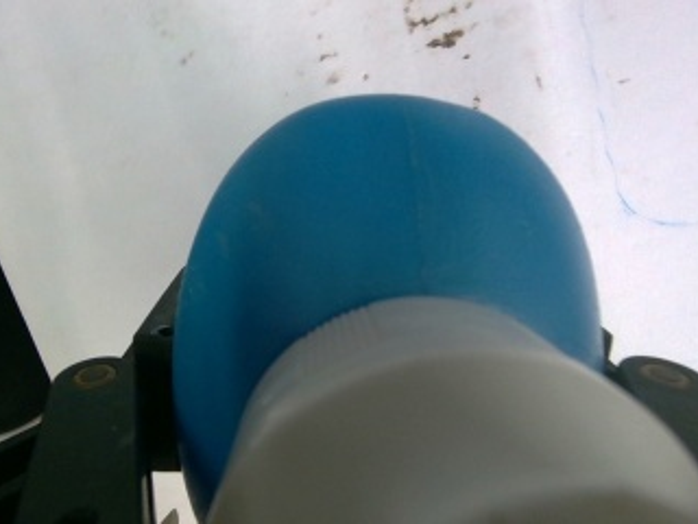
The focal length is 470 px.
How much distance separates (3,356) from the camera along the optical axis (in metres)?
0.295

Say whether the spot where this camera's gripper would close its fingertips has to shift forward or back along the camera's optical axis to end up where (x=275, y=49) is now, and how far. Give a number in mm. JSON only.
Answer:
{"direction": "forward", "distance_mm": 99}

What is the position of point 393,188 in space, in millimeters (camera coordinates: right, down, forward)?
(8, -13, 86)

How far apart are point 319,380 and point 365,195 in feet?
0.116

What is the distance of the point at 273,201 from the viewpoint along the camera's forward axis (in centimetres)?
8.5

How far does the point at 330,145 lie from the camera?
0.288 ft

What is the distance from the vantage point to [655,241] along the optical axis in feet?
0.802

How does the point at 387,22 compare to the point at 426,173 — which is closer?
the point at 426,173

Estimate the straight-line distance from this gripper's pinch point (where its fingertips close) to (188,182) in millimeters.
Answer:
139

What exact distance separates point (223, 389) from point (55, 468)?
0.090ft

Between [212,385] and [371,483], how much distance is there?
3.9cm

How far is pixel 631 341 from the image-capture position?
254mm

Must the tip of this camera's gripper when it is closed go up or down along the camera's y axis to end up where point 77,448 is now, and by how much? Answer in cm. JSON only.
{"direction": "down", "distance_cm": 1.8}

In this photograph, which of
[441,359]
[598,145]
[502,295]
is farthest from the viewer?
[598,145]

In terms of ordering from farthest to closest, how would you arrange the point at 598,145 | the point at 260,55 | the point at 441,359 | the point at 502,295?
the point at 598,145
the point at 260,55
the point at 502,295
the point at 441,359

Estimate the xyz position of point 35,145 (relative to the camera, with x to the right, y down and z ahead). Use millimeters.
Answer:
(-148, -55, 210)

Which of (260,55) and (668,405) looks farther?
(260,55)

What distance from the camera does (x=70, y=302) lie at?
0.225 meters

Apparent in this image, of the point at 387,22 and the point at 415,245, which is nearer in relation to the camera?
the point at 415,245

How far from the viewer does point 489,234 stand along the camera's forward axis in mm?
88

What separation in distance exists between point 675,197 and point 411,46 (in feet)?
0.479

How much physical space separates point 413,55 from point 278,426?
0.651ft

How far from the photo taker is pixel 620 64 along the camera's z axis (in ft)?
0.742

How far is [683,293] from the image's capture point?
251mm

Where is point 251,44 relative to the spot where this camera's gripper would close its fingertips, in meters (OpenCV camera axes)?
(-0.043, -0.107, 0.098)

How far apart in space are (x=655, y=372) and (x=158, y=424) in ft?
0.305

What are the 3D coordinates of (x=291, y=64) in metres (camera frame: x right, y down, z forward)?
(-0.027, -0.090, 0.214)
